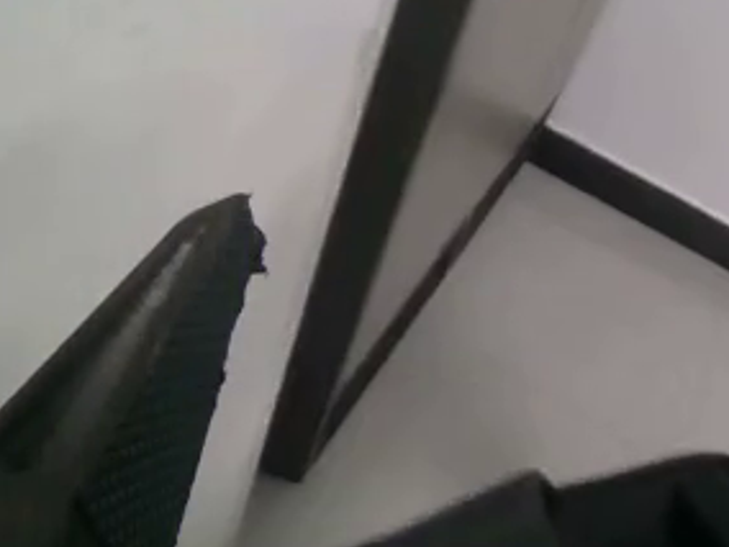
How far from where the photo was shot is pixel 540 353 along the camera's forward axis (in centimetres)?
101.2

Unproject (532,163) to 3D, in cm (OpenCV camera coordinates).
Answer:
(26.0, -17.1, 127.6)

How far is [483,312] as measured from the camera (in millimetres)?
1031

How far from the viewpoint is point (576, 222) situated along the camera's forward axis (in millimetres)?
1205

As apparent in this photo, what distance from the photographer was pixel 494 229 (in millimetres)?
1143

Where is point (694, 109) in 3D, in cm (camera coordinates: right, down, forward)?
(47.3, -23.7, 114.4)

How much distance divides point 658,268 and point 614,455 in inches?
14.60

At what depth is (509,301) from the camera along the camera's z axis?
1.06m

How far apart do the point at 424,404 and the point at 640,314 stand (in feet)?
1.24

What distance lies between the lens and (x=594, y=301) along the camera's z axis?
110.5 cm

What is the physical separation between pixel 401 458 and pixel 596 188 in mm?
599

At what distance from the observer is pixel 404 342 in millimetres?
964

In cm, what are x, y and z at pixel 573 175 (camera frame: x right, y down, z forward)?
(32.3, -15.1, 126.6)

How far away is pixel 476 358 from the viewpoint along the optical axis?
98.2 cm

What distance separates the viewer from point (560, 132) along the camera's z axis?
49.18 inches
